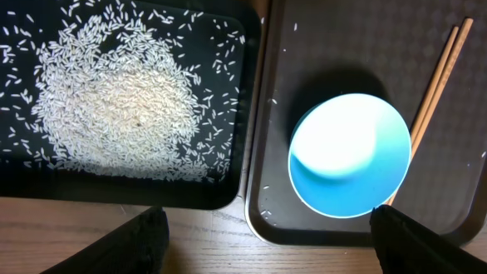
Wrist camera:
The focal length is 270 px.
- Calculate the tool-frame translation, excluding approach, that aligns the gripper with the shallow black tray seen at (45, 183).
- The in-plane displacement from the gripper axis to the shallow black tray seen at (45, 183) amounts to 20.5 centimeters left and 8.5 centimeters down.
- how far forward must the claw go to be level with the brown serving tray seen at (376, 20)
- Roughly 22.2 centimeters ahead of the tips.
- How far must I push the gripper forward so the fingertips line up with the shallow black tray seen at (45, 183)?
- I'd say 12.6 centimeters.
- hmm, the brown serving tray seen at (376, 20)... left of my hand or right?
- Easy: right.
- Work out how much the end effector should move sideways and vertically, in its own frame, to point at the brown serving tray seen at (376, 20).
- Move the gripper 11.1 centimeters right and 4.7 centimeters up.
